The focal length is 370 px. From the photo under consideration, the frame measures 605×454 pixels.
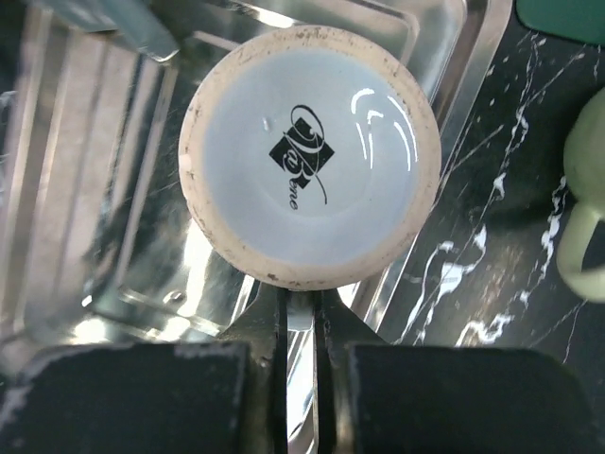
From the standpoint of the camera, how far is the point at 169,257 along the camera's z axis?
245 mm

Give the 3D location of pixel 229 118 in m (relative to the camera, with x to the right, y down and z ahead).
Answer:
(-0.018, -0.027, 0.088)

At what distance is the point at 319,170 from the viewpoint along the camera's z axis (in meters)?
0.09

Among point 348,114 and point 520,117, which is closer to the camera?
point 348,114

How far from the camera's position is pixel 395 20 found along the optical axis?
0.668 ft

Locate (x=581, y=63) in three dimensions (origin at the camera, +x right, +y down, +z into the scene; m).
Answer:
(0.149, -0.090, 0.198)

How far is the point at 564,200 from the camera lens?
21.1cm

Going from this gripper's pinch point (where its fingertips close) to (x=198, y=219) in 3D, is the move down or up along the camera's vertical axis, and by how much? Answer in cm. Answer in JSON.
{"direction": "up", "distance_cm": 2.2}

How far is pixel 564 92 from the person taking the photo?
0.660ft

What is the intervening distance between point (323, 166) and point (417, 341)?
18.0 cm

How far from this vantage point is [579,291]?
6.22 inches

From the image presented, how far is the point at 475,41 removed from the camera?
0.20 meters

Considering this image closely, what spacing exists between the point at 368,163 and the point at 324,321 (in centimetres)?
4.1

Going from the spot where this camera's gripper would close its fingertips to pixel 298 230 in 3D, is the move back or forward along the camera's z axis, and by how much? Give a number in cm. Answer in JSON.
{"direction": "back", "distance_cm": 5.5}

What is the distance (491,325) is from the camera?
229 millimetres

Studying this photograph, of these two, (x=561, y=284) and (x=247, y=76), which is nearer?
(x=247, y=76)

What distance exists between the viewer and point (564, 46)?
198 mm

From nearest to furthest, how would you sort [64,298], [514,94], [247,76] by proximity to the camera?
[247,76] → [514,94] → [64,298]

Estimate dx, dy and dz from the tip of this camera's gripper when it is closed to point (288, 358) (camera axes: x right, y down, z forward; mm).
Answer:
(-10, 66, 99)

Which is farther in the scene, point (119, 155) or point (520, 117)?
point (119, 155)

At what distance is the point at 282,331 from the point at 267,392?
0.100 feet

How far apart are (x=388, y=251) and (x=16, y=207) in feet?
0.86

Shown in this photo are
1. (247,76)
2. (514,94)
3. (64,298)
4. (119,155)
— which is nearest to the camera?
(247,76)

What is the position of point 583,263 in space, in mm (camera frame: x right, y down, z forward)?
(164, 19, 216)

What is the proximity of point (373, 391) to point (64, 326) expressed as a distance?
294 mm

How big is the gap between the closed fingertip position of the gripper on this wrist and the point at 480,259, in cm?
13.0

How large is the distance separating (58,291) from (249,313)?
22.7 centimetres
